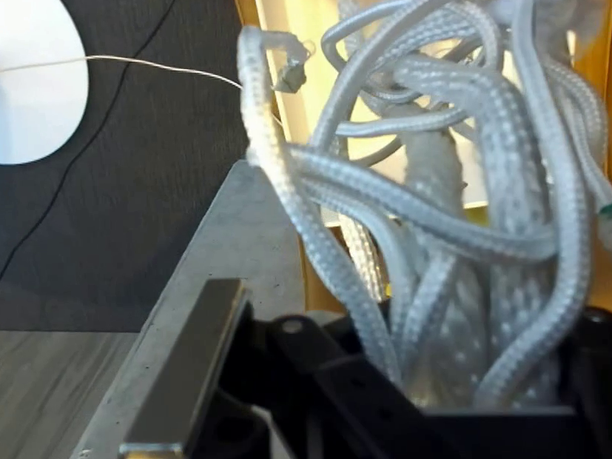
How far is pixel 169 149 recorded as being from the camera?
152.0cm

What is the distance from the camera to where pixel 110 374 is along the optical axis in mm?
1639

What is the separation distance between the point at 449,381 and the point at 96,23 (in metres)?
1.468

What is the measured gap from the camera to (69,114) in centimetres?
148.8

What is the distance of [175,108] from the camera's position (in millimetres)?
1461

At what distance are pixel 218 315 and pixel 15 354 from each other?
1890 millimetres

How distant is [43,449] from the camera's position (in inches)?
56.28

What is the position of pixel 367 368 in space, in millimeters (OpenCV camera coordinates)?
(11, 25, 98)

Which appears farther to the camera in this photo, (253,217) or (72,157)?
(72,157)

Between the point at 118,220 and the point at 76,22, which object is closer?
the point at 76,22

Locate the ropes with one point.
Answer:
(455, 175)

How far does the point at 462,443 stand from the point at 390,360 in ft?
0.152

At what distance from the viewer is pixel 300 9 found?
25.13 inches

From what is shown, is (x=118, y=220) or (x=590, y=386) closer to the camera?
(x=590, y=386)

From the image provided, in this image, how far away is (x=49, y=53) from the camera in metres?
1.415

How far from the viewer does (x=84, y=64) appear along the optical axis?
4.659 ft

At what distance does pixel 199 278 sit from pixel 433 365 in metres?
0.947

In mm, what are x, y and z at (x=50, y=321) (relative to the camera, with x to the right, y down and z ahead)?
(-832, 302, 1821)
